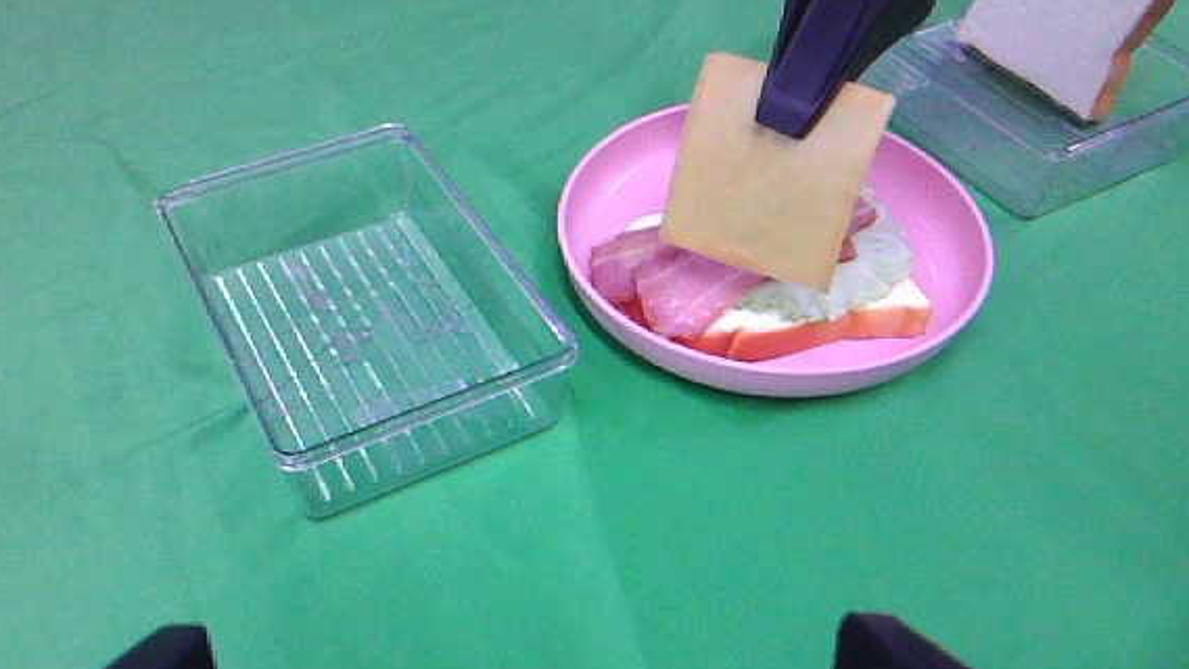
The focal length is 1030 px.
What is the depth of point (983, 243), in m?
0.51
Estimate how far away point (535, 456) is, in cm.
45.6
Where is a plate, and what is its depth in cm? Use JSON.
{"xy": [619, 182], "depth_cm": 56.1}
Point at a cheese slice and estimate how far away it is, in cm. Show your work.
Position in the image: (759, 195)
Edge pixels: (682, 139), (857, 194)
Apparent size = sqrt((857 - 682)^2 + (194 - 139)^2) = 183 px
Real size: about 7.9 cm
Distance = focal length * real size / apparent size = 1030 * 7.9 / 183 = 44.5 cm
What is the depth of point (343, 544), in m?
0.43
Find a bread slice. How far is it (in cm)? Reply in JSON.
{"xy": [1064, 28], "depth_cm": 61.0}
